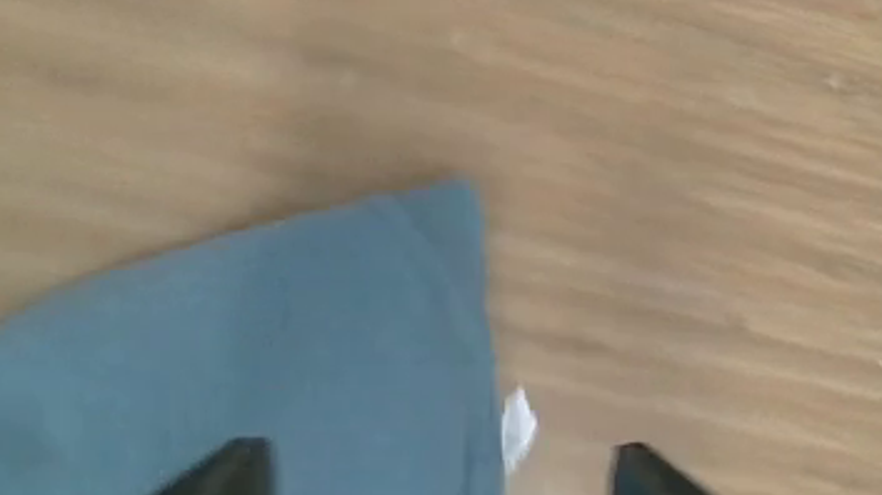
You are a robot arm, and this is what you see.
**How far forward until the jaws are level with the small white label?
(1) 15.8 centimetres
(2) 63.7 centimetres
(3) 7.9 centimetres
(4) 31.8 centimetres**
3

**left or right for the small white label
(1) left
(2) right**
2

